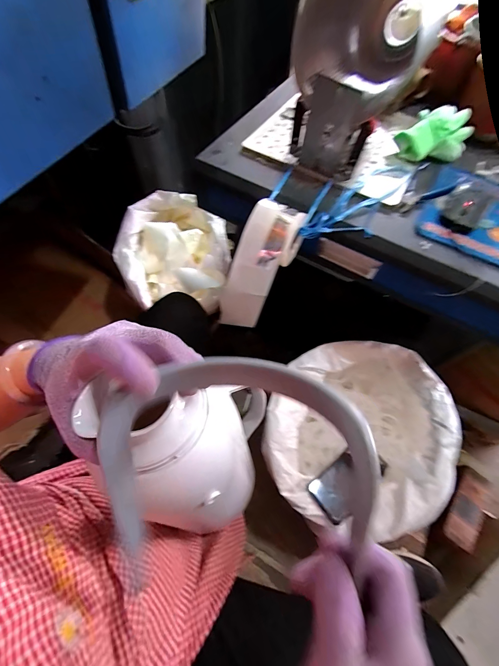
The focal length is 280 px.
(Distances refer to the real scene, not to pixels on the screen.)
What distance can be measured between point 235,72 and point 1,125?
4.425 ft

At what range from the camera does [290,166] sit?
0.492 m

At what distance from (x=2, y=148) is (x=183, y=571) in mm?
622

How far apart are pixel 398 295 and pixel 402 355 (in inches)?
6.26

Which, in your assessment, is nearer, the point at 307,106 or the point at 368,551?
the point at 368,551

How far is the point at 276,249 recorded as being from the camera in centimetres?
44.6

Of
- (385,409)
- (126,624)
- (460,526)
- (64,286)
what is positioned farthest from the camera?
(64,286)

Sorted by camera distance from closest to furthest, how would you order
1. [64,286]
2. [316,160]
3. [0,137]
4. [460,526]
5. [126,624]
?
[126,624] < [0,137] < [316,160] < [460,526] < [64,286]

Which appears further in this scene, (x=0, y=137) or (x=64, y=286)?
(x=64, y=286)

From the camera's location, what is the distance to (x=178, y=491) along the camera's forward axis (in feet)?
0.828

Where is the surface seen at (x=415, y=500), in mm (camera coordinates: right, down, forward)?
(297, 300, 510)

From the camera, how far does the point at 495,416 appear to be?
85.6 cm

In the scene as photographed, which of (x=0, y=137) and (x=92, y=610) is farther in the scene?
(x=0, y=137)

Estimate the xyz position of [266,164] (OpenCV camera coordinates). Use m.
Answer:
(0.030, -0.297, 0.503)

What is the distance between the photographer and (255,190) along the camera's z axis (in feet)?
1.651

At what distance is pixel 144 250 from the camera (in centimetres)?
85.3

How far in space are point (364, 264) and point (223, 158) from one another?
0.316m

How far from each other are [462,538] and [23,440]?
1.221m

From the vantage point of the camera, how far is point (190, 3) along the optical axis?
51.8 cm

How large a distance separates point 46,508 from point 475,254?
0.618 meters

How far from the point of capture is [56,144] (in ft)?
1.416

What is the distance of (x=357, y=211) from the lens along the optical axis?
1.492 ft

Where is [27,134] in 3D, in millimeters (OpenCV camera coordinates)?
(-308, -275, 396)
